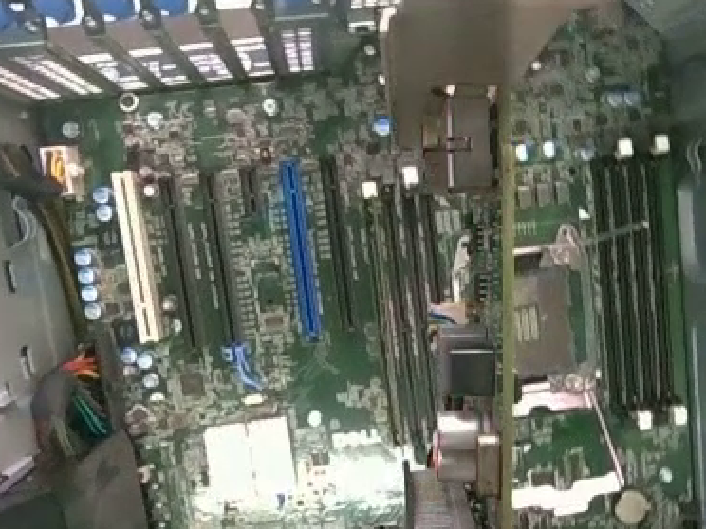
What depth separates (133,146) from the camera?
0.393 m

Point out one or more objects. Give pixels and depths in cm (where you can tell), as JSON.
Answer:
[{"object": "motherboard", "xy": [281, 444], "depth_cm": 39.8}, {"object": "gpu", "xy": [501, 444]}]

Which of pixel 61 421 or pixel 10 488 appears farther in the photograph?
pixel 61 421

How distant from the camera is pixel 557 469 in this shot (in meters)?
0.408

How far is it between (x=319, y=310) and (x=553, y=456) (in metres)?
0.155

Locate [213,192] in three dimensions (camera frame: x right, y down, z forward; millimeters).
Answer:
(-70, -36, 390)

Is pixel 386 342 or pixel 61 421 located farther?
pixel 386 342

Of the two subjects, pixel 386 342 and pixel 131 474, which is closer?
pixel 131 474

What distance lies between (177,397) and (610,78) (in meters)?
0.286

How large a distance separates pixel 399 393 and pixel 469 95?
292 millimetres

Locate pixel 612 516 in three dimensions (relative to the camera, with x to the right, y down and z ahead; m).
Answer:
(0.149, 0.145, 0.409)

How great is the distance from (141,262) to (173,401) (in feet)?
0.247

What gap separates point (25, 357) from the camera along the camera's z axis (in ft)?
1.114

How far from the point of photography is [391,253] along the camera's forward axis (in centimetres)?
39.8

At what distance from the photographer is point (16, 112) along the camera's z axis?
0.373 m

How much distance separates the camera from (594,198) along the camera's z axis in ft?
1.313

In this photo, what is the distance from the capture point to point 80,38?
11.54 inches

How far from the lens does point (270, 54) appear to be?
13.44 inches
